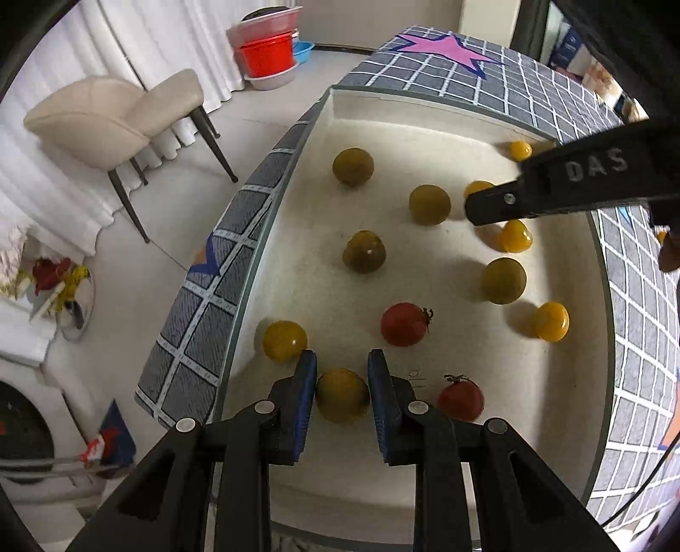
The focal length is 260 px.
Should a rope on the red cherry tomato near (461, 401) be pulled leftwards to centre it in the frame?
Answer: yes
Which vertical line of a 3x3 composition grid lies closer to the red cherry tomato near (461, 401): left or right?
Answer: right
